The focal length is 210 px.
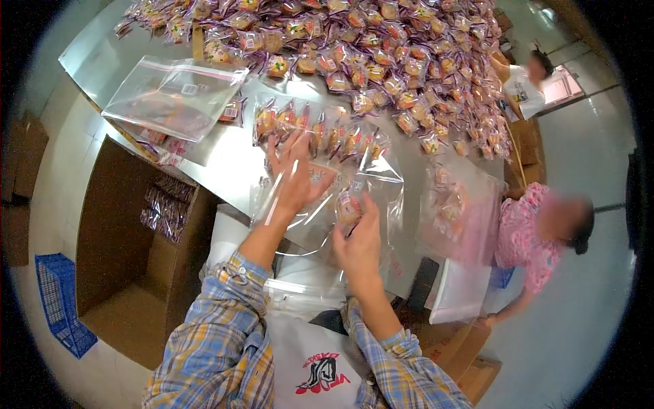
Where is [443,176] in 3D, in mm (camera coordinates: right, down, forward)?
(387, -84, 589)

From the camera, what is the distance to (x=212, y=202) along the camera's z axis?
49.6cm

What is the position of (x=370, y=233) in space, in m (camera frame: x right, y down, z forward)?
(0.078, 0.049, 0.333)

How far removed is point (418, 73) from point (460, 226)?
551 millimetres

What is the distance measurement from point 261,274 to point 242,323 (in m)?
0.096

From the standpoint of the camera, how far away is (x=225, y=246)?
0.473m

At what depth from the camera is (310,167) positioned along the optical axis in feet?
1.552

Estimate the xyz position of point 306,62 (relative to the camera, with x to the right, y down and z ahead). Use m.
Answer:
(-0.042, -0.368, 0.462)

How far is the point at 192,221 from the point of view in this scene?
0.458 metres

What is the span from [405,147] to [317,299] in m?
0.499

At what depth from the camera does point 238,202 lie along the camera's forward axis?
1.320 ft

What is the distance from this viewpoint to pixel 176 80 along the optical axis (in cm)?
36.0

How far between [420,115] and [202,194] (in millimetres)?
678

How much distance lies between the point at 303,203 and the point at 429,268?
0.454 m

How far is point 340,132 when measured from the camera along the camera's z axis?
444mm

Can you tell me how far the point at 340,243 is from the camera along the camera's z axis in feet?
1.205

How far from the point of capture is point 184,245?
0.462 meters
